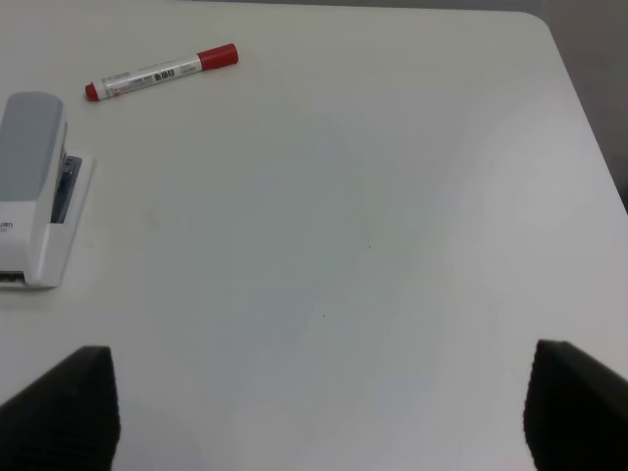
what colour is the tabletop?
The tabletop is white or pale grey.
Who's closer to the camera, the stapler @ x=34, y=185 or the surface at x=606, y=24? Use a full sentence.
Of the stapler @ x=34, y=185 and the surface at x=606, y=24, the lower depth value goes to the stapler @ x=34, y=185.
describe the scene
A mostly empty pale tabletop seen from above, with a red and white marker lying near the far left. A grey and white stapler-like device sits at the left edge, partly cut off. Two black gripper fingers show at the lower left and right, with nothing between them.
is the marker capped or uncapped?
capped
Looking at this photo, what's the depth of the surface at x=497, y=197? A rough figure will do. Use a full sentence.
The surface at x=497, y=197 lies at roughly 49 centimetres from the camera.
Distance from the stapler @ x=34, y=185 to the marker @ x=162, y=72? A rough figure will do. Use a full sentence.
The distance of the marker @ x=162, y=72 from the stapler @ x=34, y=185 is about 21 centimetres.
